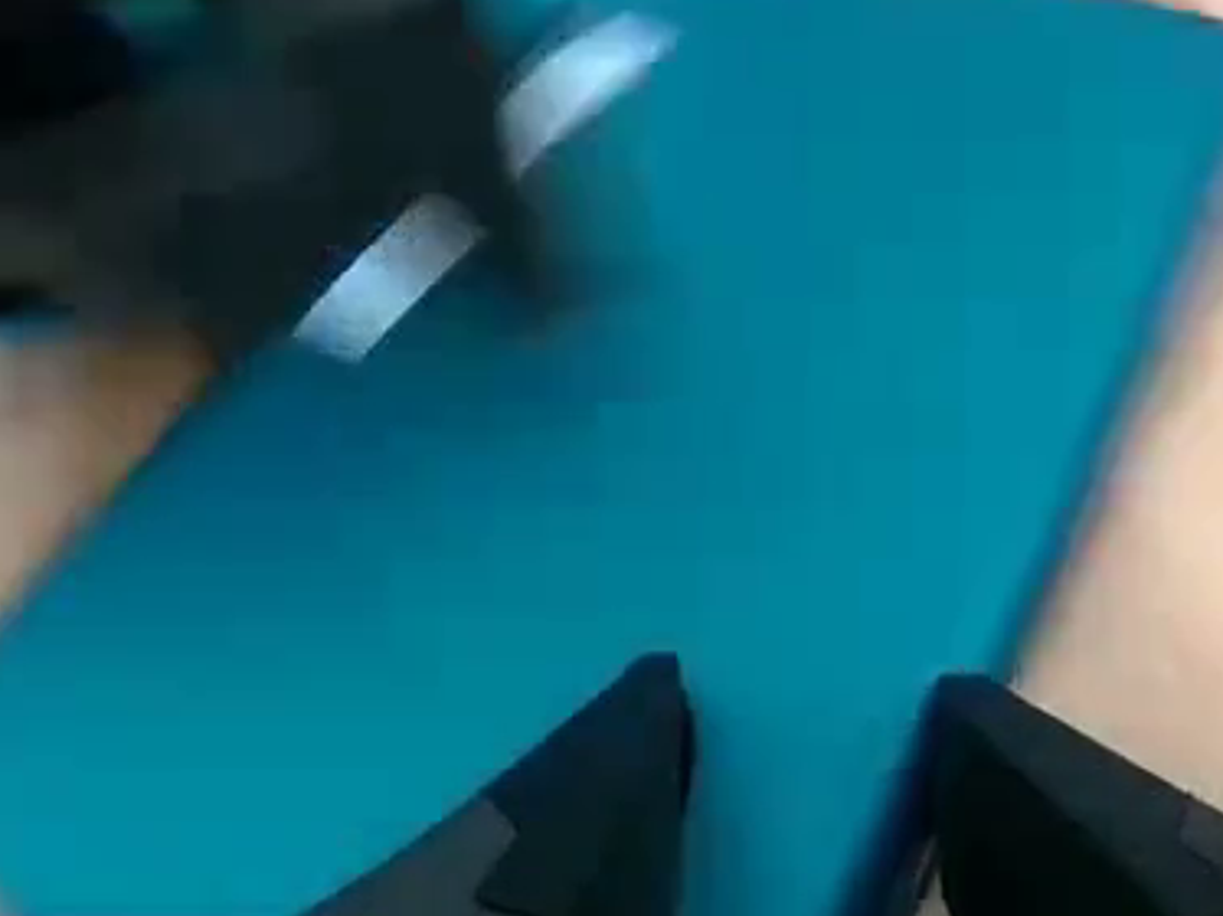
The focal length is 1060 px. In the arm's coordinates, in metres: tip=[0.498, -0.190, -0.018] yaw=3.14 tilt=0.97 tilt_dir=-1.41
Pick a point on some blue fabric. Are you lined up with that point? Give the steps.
Blue fabric: pixel (750, 472)
Spot straight below the gripper: (810, 717)
Gap right in the picture ~ -0.003 m
Gap up in the picture ~ 0.023 m
Picture right, in the arm's axes = (cos(yaw), sin(yaw)) = (cos(3.14), sin(3.14)) = (-1.000, 0.002)
Picture up, in the arm's axes = (-sin(yaw), cos(yaw)) = (-0.002, -1.000)
Move = gap right * picture right + gap up * picture up = -0.003 * (-1.000, 0.002) + 0.023 * (-0.002, -1.000) = (0.003, -0.023) m
New position = tip + move = (0.498, -0.190) + (0.003, -0.023) = (0.501, -0.213) m
Length of the move = sqrt(0.003**2 + (-0.023)**2) = 0.023 m
Lined up (within 0.02 m)? 0.023 >= 0.02, so no
